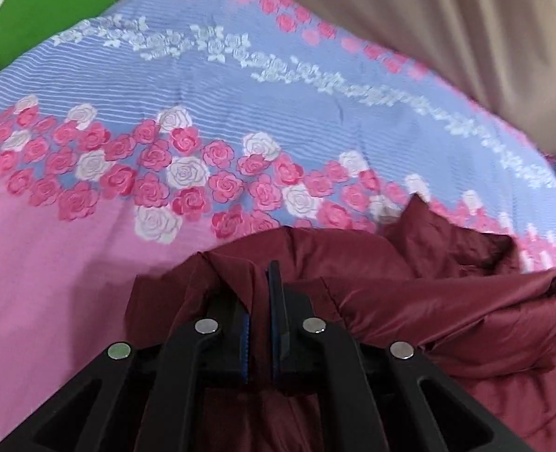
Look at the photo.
Prompt: What depth does the camera see the spot at (437, 312) at?
Response: approximately 14.8cm

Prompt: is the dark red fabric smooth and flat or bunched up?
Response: bunched up and wrinkled

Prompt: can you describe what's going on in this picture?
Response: dark gripper fingers reach down onto a shiny maroon piece of fabric. it lies on a pink and blue cloth with bands of pink and white roses. there's a bit of green in one corner and a plain brownish surface in another.

Prompt: Determine whether the spot at (365, 36) is positioned farther from the camera than the flowered bedspread at (28, 266).
Response: yep

Prompt: how far is the flowered bedspread at (28, 266) from the spot at (437, 312) in real life
Response: approximately 26.8cm

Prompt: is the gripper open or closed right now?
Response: it looks closed or nearly closed, with the fingers close together.

